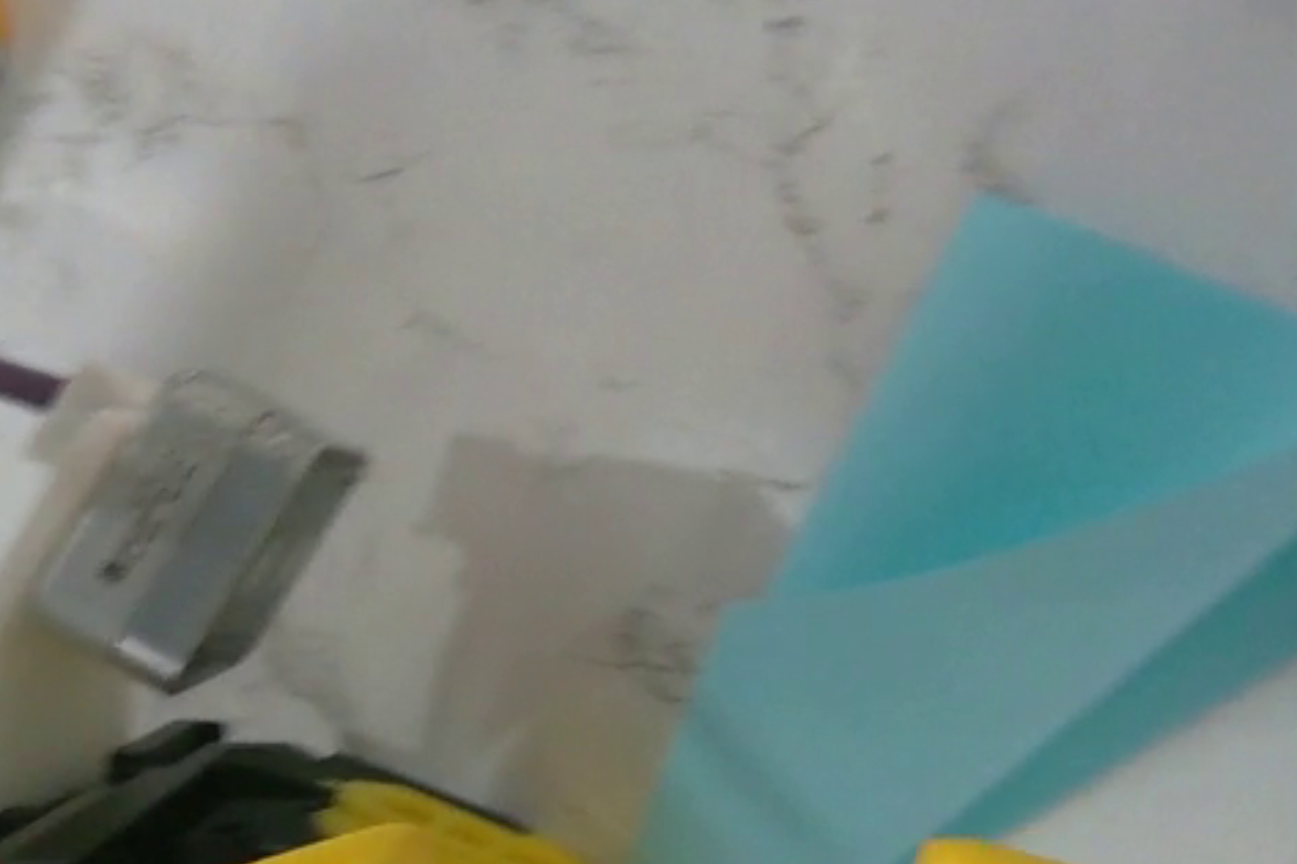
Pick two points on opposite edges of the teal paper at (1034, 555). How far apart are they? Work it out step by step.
Physical size ≈ 7.3 cm
Edges: (903, 339), (1148, 742)
Size in pixels = √((1148 - 903)² + (742 - 339)²) = 472 px
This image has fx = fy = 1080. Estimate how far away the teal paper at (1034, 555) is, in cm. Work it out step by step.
Distance from the camera = focal length × physical size / size in pixels = 1080 × 7.3 / 472 = 16.7 cm
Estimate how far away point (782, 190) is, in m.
0.20
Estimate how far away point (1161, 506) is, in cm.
15.5
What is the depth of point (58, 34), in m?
0.35
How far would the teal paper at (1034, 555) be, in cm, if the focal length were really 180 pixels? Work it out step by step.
Distance from the camera = focal length × physical size / size in pixels = 180 × 7.3 / 472 = 2.8 cm
